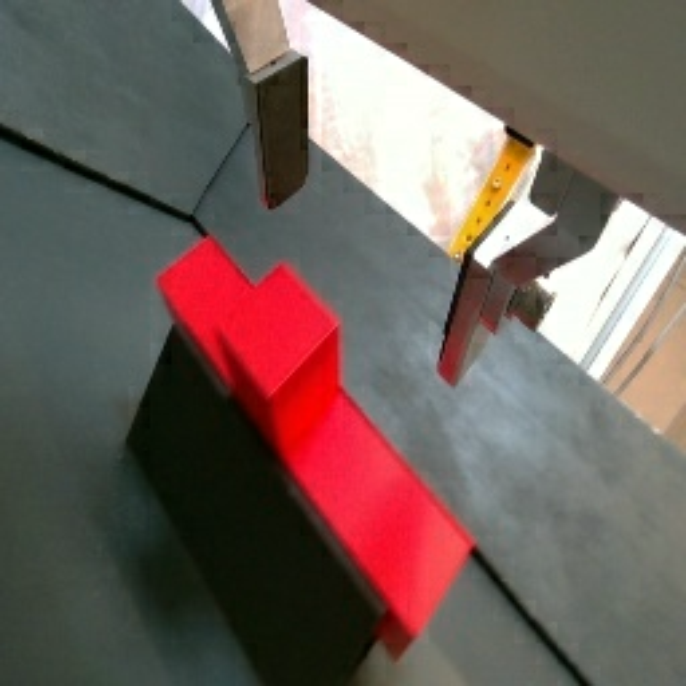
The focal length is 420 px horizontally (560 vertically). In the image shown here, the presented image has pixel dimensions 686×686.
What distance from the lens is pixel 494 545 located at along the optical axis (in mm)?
334

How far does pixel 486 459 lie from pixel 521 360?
0.098 metres

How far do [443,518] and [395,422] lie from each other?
242 millimetres

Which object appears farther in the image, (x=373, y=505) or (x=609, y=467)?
(x=609, y=467)

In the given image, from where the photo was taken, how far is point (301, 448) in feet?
0.506

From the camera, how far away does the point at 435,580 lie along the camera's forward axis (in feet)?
0.440

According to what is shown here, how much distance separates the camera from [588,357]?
18.22 inches

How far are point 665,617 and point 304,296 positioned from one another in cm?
35.1

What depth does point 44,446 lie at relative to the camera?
6.25 inches

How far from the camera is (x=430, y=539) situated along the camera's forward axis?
14.0cm

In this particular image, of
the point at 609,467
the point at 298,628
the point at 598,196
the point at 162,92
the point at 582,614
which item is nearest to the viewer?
the point at 598,196

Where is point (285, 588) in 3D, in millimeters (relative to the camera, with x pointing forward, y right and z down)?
(144, -17, 63)

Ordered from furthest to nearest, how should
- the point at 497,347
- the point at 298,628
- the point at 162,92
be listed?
1. the point at 162,92
2. the point at 497,347
3. the point at 298,628

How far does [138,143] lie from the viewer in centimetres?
43.7

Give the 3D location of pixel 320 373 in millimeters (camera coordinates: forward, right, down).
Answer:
(144, -5, 7)

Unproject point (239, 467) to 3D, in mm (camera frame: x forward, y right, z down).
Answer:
(155, -35, 34)

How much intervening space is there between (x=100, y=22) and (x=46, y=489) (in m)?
0.398

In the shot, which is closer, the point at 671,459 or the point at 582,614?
the point at 582,614

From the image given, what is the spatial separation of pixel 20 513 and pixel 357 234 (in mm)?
408

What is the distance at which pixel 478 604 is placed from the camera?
28.6 centimetres

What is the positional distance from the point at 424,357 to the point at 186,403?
0.289m

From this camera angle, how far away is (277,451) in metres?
0.151

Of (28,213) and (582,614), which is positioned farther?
(582,614)
